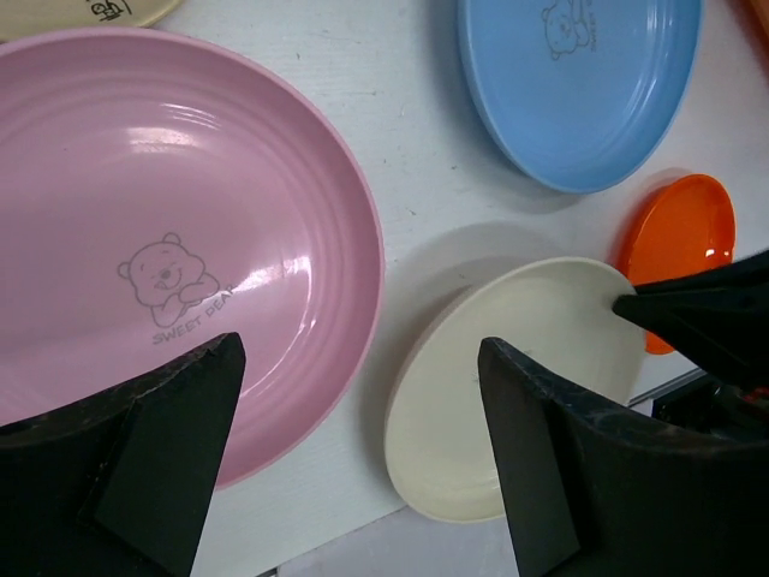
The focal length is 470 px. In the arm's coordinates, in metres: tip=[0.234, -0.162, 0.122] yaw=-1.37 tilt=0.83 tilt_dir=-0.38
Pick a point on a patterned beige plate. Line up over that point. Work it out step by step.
Patterned beige plate: pixel (36, 23)
Going straight down, the gripper lands at: (261, 287)
Error right in the image ≈ -0.078 m
Error up in the image ≈ 0.106 m
Image right, in the arm's axes = (cos(yaw), sin(yaw)) = (cos(-1.37), sin(-1.37)) = (0.199, -0.980)
Image up, in the arm's axes = (-sin(yaw), cos(yaw)) = (0.980, 0.199)
Move = error right · image right + error up · image up = -0.078 · (0.199, -0.980) + 0.106 · (0.980, 0.199) = (0.088, 0.098) m
Target = tip + move = (0.234, -0.162) + (0.088, 0.098) = (0.322, -0.064) m
Length of the move = √(0.088² + 0.098²) = 0.132 m
Lined up to begin with (within 0.02 m)? 0.132 ≥ 0.02, so no
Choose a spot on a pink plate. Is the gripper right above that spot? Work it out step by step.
Pink plate: pixel (185, 204)
Going straight down, the gripper lands at: (261, 287)
Error right in the image ≈ -0.032 m
Error up in the image ≈ 0.041 m
Image right, in the arm's axes = (cos(yaw), sin(yaw)) = (cos(-1.37), sin(-1.37)) = (0.199, -0.980)
Image up, in the arm's axes = (-sin(yaw), cos(yaw)) = (0.980, 0.199)
Move = error right · image right + error up · image up = -0.032 · (0.199, -0.980) + 0.041 · (0.980, 0.199) = (0.034, 0.040) m
Target = tip + move = (0.234, -0.162) + (0.034, 0.040) = (0.268, -0.122) m
Length of the move = √(0.034² + 0.040²) = 0.052 m
Lined up (within 0.02 m)? 0.052 ≥ 0.02, so no
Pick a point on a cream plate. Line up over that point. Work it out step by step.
Cream plate: pixel (548, 307)
Going straight down, the gripper lands at: (261, 287)
Error right in the image ≈ 0.189 m
Error up in the image ≈ -0.031 m
Image right, in the arm's axes = (cos(yaw), sin(yaw)) = (cos(-1.37), sin(-1.37)) = (0.199, -0.980)
Image up, in the arm's axes = (-sin(yaw), cos(yaw)) = (0.980, 0.199)
Move = error right · image right + error up · image up = 0.189 · (0.199, -0.980) + (-0.031) · (0.980, 0.199) = (0.007, -0.191) m
Target = tip + move = (0.234, -0.162) + (0.007, -0.191) = (0.241, -0.353) m
Length of the move = √(0.007² + (-0.191)²) = 0.191 m
Lined up to begin with (within 0.02 m)? 0.191 ≥ 0.02, so no
